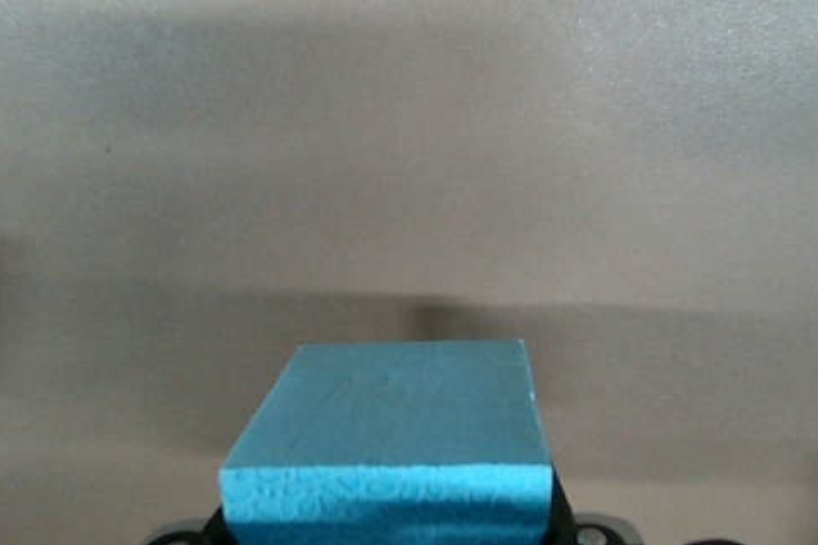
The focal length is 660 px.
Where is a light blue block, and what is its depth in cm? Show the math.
Pixel: (387, 476)
Opposite edges: (221, 492), (550, 487)
Size in pixels = sqrt((550 - 221)**2 + (492 - 487)**2) = 329 px
Real size ~ 5.7 cm
Distance = focal length * real size / size in pixels = 660 * 5.7 / 329 = 11.4 cm
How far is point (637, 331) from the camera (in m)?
0.210
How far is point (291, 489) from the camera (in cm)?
11.3
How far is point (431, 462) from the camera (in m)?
0.112
